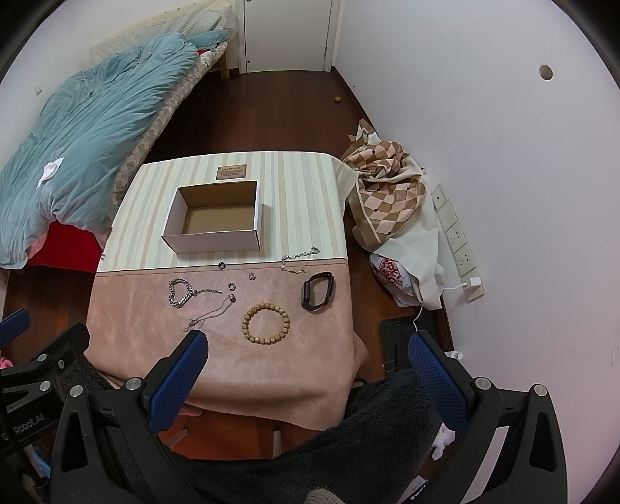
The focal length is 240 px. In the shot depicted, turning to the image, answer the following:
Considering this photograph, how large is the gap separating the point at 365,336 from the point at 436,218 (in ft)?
1.732

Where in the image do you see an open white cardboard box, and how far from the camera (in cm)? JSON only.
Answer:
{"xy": [213, 240], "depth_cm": 40.5}

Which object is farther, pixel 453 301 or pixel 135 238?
pixel 453 301

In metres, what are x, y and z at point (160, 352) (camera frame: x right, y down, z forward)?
(-0.265, 0.160, 0.349)

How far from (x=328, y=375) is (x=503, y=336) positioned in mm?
555

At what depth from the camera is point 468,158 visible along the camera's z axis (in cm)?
59.4

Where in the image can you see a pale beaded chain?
[300,259]

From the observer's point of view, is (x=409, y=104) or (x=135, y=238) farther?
(x=409, y=104)

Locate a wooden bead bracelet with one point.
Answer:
(266, 323)

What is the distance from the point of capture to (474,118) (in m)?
0.508

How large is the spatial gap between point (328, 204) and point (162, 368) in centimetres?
48.3

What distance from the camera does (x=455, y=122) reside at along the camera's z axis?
602 mm

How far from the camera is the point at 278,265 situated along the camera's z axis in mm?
441

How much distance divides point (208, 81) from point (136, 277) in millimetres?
2320

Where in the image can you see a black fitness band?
(318, 291)

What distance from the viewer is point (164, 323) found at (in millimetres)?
374

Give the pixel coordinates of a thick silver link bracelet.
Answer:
[180, 293]

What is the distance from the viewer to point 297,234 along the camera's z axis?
18.66 inches

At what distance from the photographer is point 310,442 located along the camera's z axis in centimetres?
30.5

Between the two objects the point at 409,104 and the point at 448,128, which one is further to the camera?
the point at 409,104

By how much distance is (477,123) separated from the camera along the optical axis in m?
0.505

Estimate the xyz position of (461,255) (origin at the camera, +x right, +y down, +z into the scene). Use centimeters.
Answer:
(52.6, -2.9, 70.0)
